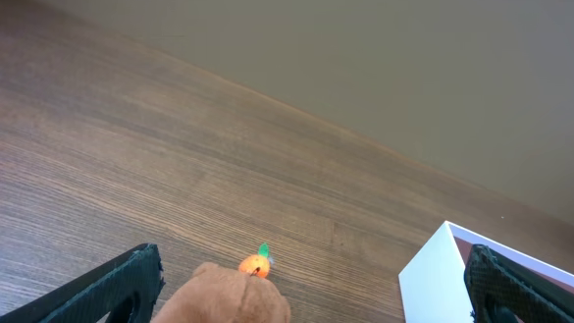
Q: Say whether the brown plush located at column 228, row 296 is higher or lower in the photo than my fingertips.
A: lower
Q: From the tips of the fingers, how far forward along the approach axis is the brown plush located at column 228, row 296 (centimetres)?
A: 5.0 cm
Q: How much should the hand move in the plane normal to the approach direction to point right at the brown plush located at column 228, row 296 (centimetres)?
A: left 4.7 cm, then down 7.9 cm
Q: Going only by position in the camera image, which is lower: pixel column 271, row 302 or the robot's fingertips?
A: pixel column 271, row 302
